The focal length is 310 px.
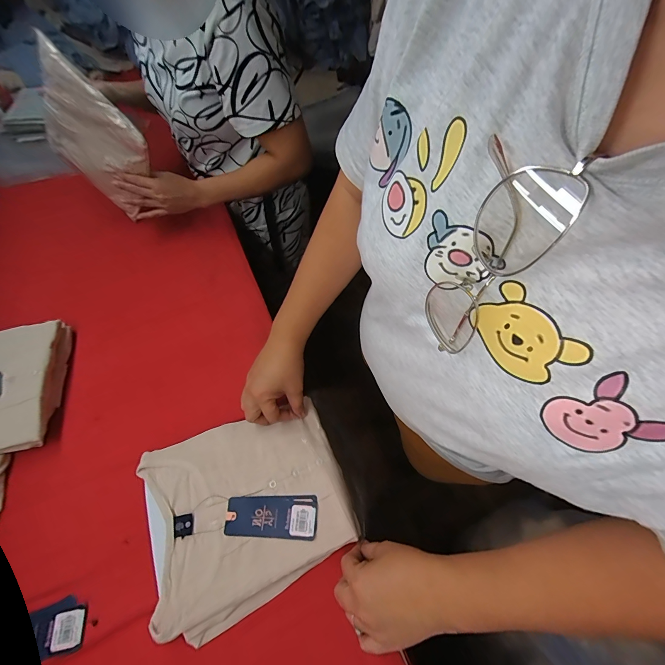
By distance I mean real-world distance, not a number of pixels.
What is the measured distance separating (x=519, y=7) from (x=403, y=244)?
123 millimetres

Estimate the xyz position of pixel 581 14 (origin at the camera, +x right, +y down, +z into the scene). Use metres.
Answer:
(0.099, -0.127, 0.124)

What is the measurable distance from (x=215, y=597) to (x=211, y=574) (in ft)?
0.080

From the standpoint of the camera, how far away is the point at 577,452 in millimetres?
178

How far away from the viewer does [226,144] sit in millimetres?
643

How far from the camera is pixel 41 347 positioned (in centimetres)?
51.1

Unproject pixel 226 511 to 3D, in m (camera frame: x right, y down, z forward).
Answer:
(-0.142, 0.242, 0.418)

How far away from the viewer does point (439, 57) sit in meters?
0.185

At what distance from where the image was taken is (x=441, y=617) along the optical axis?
295mm

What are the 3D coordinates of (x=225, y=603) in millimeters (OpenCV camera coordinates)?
(-133, 335, 384)

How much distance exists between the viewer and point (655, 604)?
0.777ft

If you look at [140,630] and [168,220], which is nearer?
[140,630]

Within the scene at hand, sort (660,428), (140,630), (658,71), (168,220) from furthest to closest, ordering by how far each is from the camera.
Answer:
(168,220), (140,630), (660,428), (658,71)

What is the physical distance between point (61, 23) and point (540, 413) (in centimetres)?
150.1

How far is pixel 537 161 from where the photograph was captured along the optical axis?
143 mm

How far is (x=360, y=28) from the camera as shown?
49.31 inches

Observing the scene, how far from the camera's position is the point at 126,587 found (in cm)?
40.9

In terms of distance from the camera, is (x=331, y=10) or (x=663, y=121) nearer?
(x=663, y=121)

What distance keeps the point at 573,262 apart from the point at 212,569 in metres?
0.497

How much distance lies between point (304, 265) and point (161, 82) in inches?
21.26

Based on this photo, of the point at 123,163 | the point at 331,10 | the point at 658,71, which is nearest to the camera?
the point at 658,71

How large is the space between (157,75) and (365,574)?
2.960 ft

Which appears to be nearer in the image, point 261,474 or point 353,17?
point 261,474
